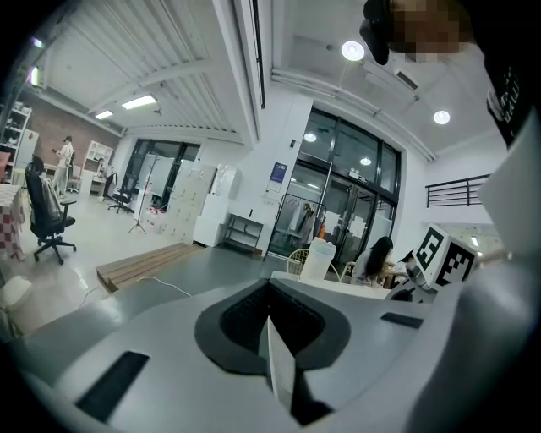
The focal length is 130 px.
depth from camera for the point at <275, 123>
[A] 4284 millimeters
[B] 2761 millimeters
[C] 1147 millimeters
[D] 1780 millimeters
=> B
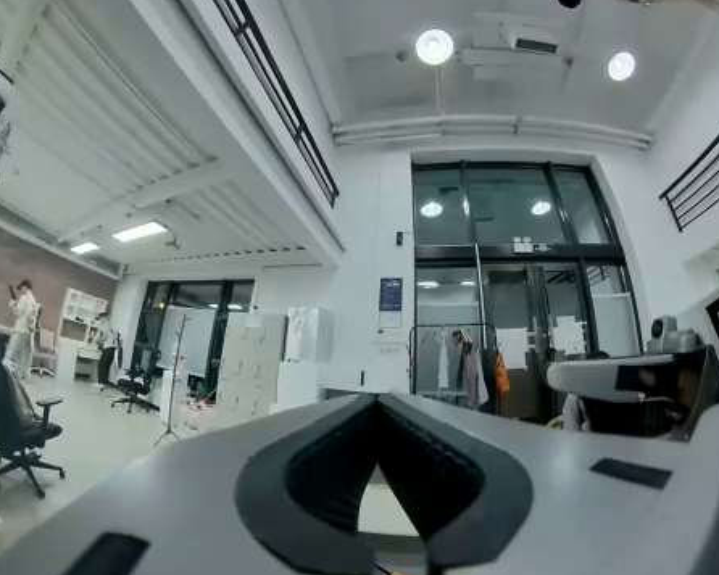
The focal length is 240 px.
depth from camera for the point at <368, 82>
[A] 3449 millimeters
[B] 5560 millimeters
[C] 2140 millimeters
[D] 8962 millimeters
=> A
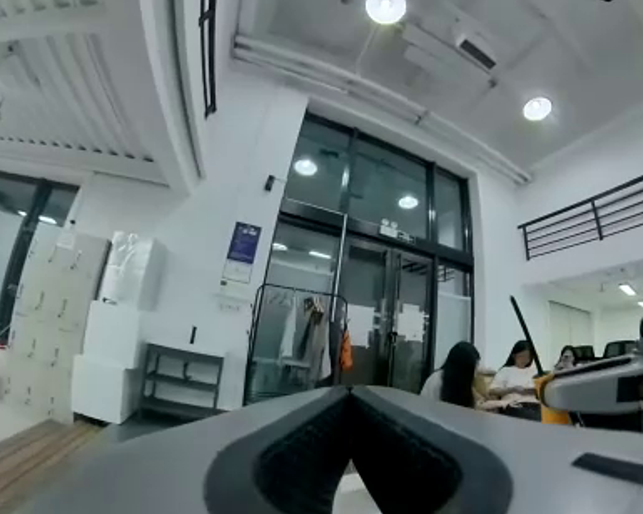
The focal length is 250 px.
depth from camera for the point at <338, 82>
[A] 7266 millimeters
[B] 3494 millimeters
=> B
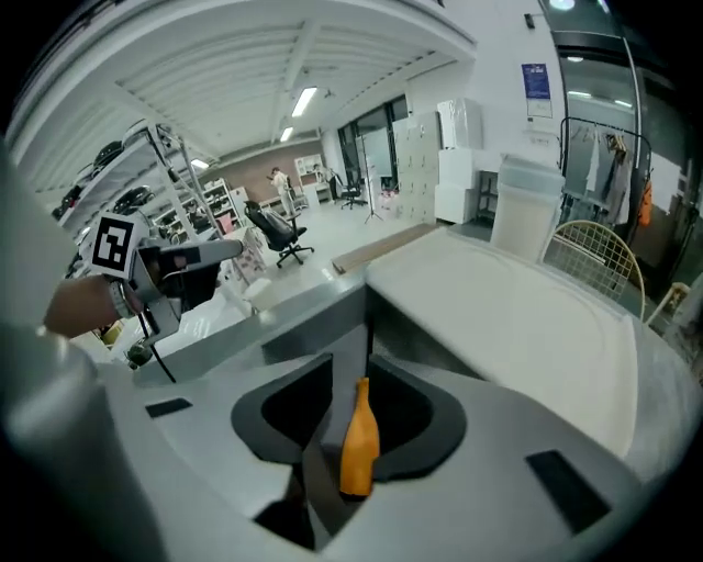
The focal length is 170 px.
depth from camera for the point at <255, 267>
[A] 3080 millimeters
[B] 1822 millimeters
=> B
